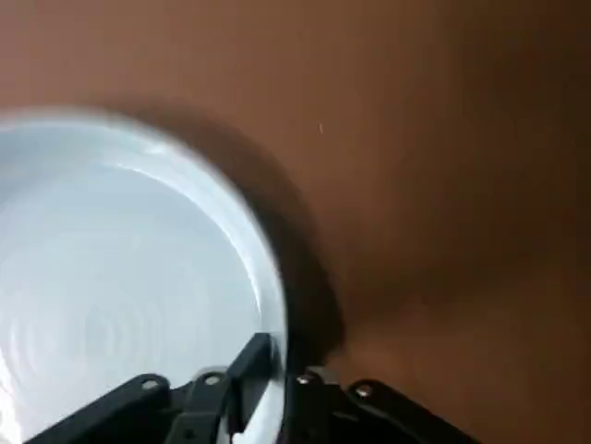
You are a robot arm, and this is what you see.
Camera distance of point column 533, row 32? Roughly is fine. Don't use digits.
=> sixteen centimetres
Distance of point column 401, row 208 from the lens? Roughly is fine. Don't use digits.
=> sixteen centimetres
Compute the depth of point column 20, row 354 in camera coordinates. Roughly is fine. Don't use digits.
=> sixteen centimetres
